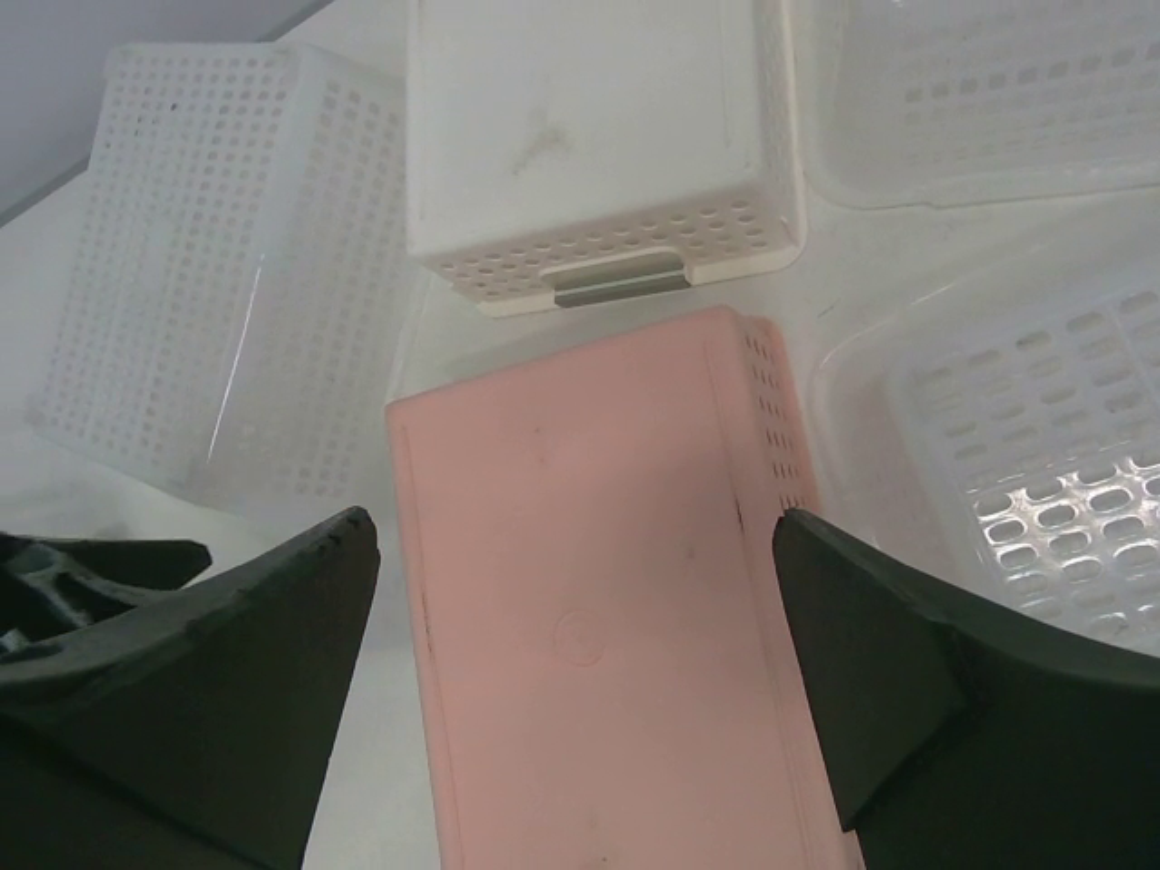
Moving the white basket at (x=240, y=298) over to the large container at (x=593, y=490) requires a horizontal shift in the frame to the right.
In the image, the white container at (x=602, y=149) is, relative to the white basket at (x=240, y=298), on the right.
Along the image's vertical axis, the large container at (x=593, y=490) is displaced from the white container at (x=602, y=149) in this direction: down.
Along the image's vertical axis, the white basket at (x=240, y=298) is displaced from the large container at (x=593, y=490) in this direction: up.
